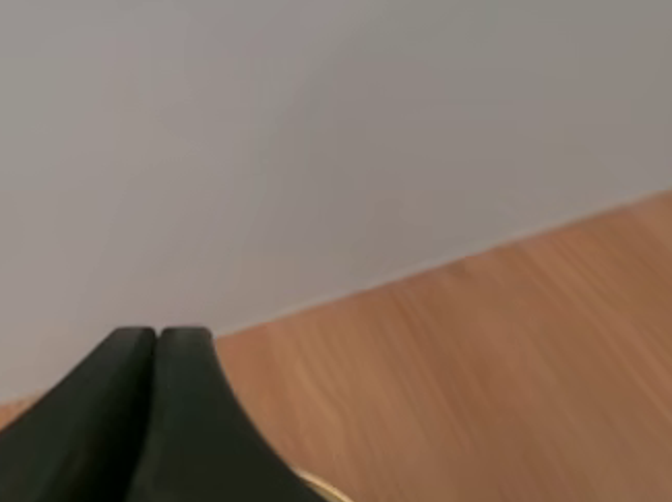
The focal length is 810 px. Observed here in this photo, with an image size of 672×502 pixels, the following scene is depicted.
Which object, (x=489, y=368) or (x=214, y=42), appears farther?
(x=489, y=368)

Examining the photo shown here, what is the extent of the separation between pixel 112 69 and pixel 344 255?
0.677 feet

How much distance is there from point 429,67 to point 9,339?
30.2cm

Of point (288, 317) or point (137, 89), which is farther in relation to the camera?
point (288, 317)

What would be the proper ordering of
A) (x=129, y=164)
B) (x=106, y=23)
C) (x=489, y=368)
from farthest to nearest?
(x=489, y=368) → (x=129, y=164) → (x=106, y=23)

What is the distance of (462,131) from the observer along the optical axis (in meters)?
0.493

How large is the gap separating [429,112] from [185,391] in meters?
0.393

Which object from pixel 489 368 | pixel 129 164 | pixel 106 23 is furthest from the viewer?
pixel 489 368

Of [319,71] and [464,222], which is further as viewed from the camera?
[464,222]

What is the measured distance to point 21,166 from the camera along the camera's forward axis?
408 millimetres

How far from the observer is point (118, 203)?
445mm

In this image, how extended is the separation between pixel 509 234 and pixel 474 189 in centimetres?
5.9

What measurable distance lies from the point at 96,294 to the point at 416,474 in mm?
212

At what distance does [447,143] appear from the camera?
49.6 cm

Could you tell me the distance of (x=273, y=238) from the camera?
0.502m

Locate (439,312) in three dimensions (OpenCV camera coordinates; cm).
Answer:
(6.5, 3.9, 53.7)

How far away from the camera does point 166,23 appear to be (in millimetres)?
381

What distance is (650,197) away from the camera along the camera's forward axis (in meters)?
0.587

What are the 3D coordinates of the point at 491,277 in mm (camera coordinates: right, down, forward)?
(101, 16, 552)

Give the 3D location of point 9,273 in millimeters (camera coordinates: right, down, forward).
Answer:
(-189, 14, 453)

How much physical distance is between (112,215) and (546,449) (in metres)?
0.270

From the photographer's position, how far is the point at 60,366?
51.8 cm

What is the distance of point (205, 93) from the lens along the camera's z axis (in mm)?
415
